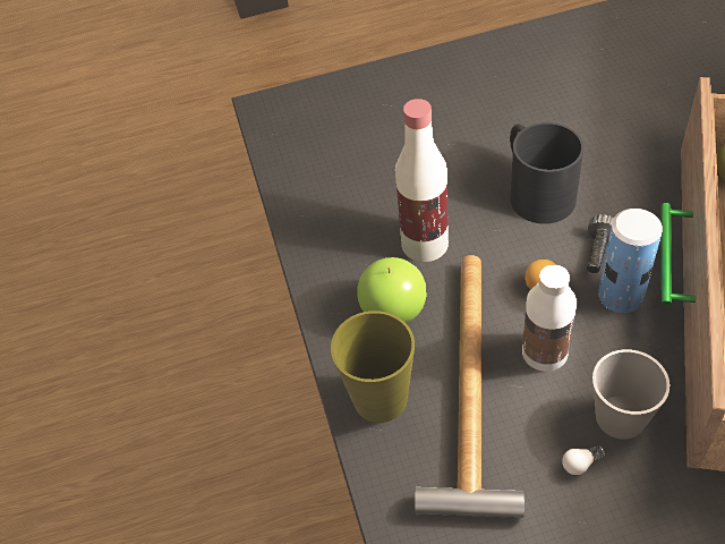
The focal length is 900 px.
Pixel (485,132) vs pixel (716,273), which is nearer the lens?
Pixel (716,273)

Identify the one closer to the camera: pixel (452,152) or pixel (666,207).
Pixel (666,207)

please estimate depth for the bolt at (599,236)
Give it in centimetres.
110.7 cm

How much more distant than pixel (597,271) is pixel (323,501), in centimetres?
71.0 cm

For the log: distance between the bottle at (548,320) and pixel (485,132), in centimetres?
40.7 cm

